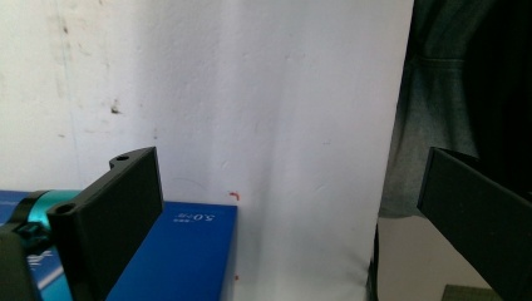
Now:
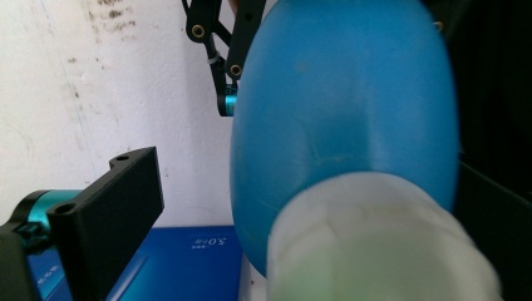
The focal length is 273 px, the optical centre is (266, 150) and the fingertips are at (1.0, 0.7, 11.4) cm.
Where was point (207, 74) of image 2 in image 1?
[217, 25]
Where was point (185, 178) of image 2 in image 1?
[175, 143]
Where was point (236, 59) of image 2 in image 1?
out of view
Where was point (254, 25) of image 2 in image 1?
out of view
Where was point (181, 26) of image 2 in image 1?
out of view
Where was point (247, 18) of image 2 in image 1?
out of view
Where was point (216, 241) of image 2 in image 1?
[202, 217]
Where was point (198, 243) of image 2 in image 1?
[182, 217]
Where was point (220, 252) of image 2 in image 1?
[208, 233]
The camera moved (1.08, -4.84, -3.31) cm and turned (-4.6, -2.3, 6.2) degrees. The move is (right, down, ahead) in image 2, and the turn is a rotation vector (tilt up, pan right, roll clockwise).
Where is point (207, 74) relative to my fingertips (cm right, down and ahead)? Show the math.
Same point in image 1: (217, 25)
Lens distortion: small
Without the rotation = (217, 25) rotated by (4.6, 2.3, -6.2) degrees = (212, 4)
Parallax in y = 4 - 74 = -70 px
Pixels from centre = 4 - 150 = -146 px
Depth = (focal length × move down - pixels from centre × move ahead) / parallax = (273 × (-4.84) - (-146) × (-3.31)) / (-70) = (-1321.32 - 483.26) / (-70) = -1804.58 / (-70) = 25.8 cm
Right of the camera = (x - centre x) × depth / focal length = (207 - 266) × 25.8 / 273 = -5.6 cm
Down from the camera = (y - centre y) × depth / focal length = (74 - 150) × 25.8 / 273 = -7.2 cm
Offset = (right, down, depth) - fingertips = (-5.6, -7.2, 25.8) - (1.0, 0.7, 11.4) = (-6.6, -7.9, 14.4) cm
If I closed now, would that point be between the fingertips? no
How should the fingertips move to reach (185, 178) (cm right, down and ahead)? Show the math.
Same point in image 1: (175, 143)
Lens distortion: small
Without the rotation = (175, 143) rotated by (4.6, 2.3, -6.2) degrees = (185, 130)
Parallax in y = 130 - 178 = -48 px
Pixels from centre = 130 - 150 = -20 px
Depth = (focal length × move down - pixels from centre × move ahead) / parallax = (273 × (-4.84) - (-20) × (-3.31)) / (-48) = (-1321.32 - 66.2) / (-48) = -1387.52 / (-48) = 28.9 cm
Right of the camera = (x - centre x) × depth / focal length = (185 - 266) × 28.9 / 273 = -8.6 cm
Down from the camera = (y - centre y) × depth / focal length = (178 - 150) × 28.9 / 273 = 3.0 cm
Offset = (right, down, depth) - fingertips = (-8.6, 3.0, 28.9) - (1.0, 0.7, 11.4) = (-9.6, 2.3, 17.5) cm
If I closed now, would that point be between the fingertips? no
